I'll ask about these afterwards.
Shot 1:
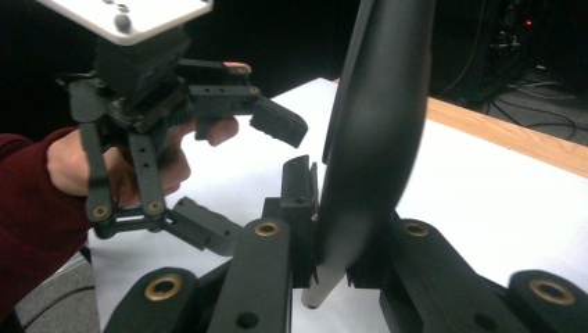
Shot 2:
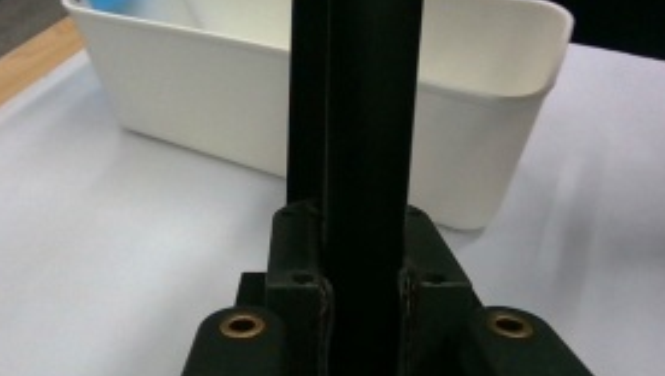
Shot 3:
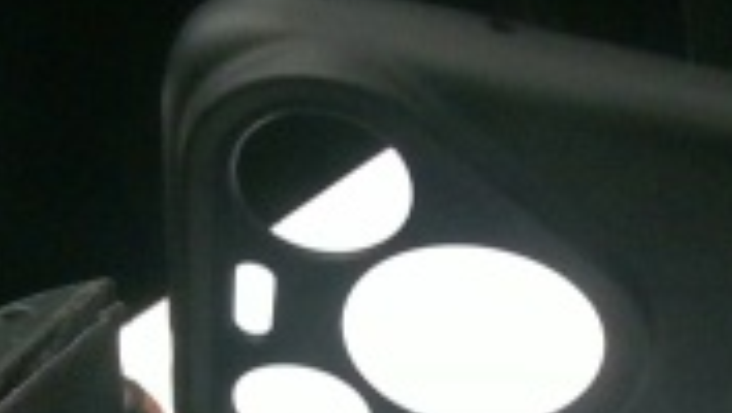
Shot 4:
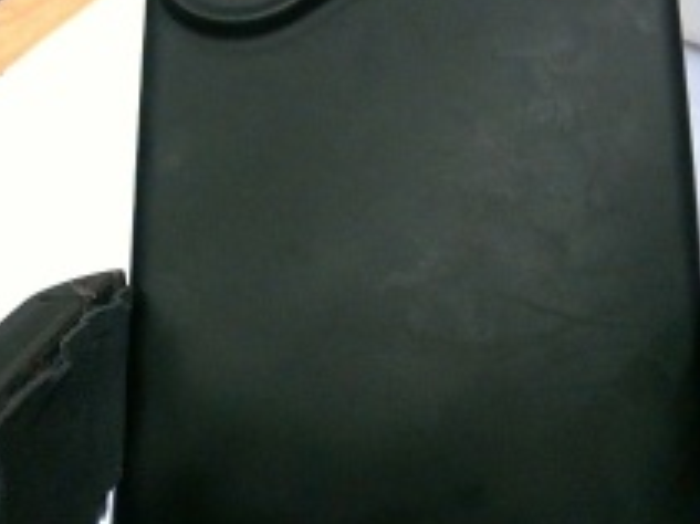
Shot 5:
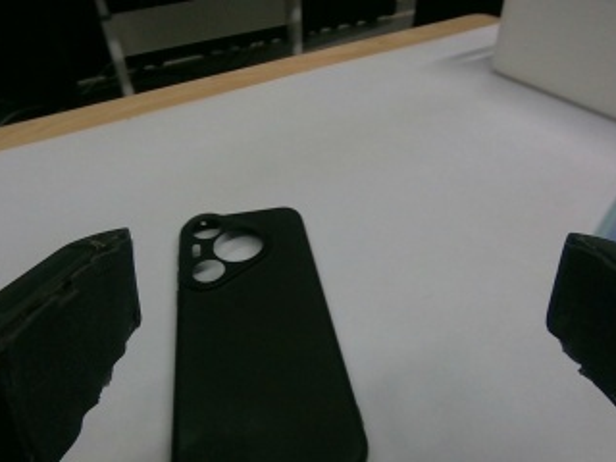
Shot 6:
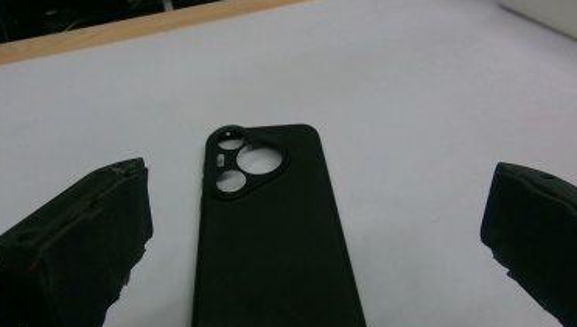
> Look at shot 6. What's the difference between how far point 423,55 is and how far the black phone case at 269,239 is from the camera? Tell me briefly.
145 millimetres.
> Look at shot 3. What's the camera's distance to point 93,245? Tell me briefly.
Around 1170 millimetres.
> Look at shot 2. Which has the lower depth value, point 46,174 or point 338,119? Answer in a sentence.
Pretty sure it's point 338,119.
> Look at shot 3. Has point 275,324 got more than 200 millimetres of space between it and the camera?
No
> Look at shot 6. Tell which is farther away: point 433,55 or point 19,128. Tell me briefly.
point 433,55
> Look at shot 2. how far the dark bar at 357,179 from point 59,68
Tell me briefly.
Just about 444 millimetres.
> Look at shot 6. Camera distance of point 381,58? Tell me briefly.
319 millimetres.
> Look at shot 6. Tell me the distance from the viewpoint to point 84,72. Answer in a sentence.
Point 84,72 sits about 301 millimetres away.
